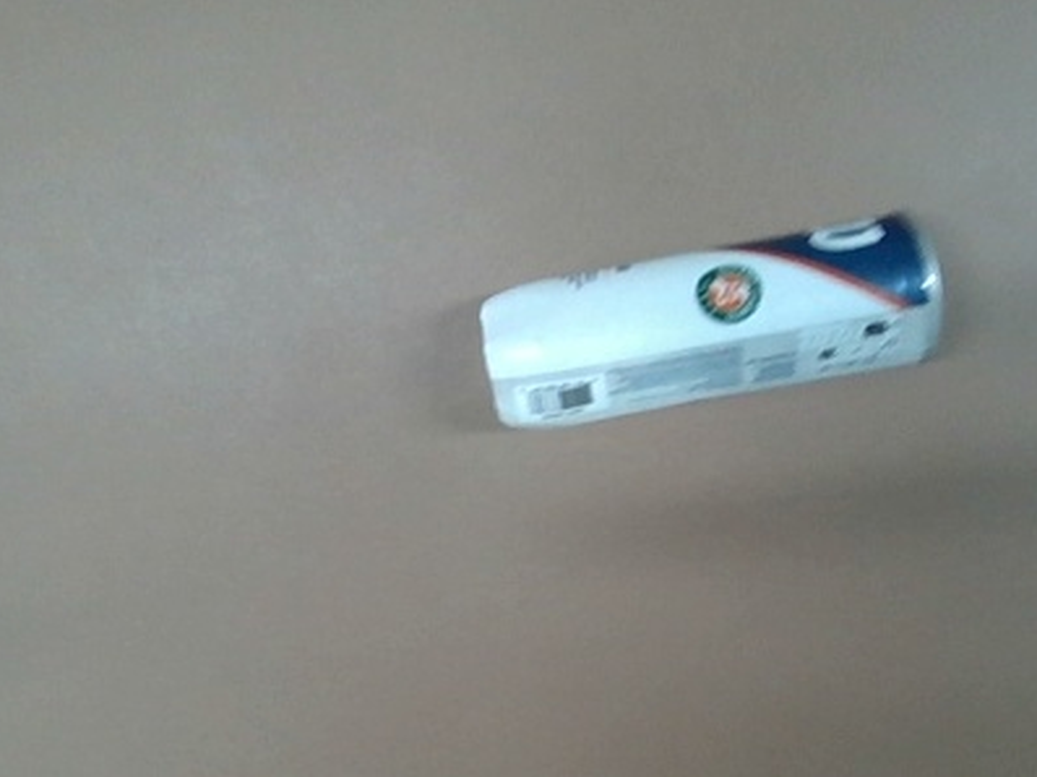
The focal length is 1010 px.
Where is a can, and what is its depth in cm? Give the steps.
Location: (840, 298)
Opposite edges: (489, 365), (942, 281)
Size in pixels = sqrt((942 - 489)**2 + (365 - 281)**2) = 461 px
True size ~ 21.4 cm
Distance = focal length * true size / size in pixels = 1010 * 21.4 / 461 = 46.9 cm
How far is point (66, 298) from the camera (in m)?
0.566
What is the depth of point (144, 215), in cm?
55.4
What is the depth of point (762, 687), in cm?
57.9
